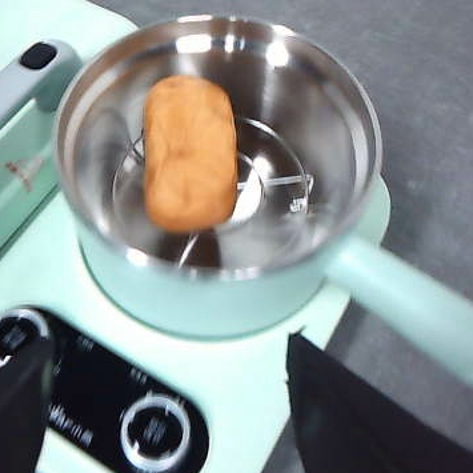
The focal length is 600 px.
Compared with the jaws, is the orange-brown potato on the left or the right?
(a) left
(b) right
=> b
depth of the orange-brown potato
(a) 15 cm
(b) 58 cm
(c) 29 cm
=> c
